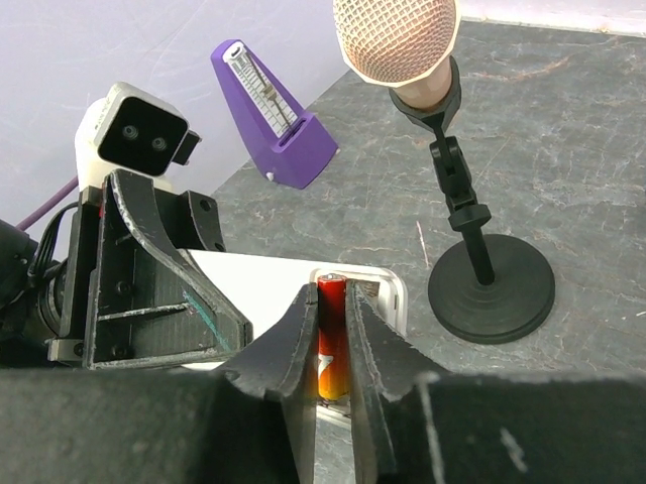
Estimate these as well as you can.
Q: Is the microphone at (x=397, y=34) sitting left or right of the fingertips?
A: Should be right.
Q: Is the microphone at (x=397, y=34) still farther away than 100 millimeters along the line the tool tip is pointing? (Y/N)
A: N
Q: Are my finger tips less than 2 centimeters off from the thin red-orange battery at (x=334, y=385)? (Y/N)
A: N
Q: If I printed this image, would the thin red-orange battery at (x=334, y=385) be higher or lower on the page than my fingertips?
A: In the image, the thin red-orange battery at (x=334, y=385) appears lower than the fingertips.
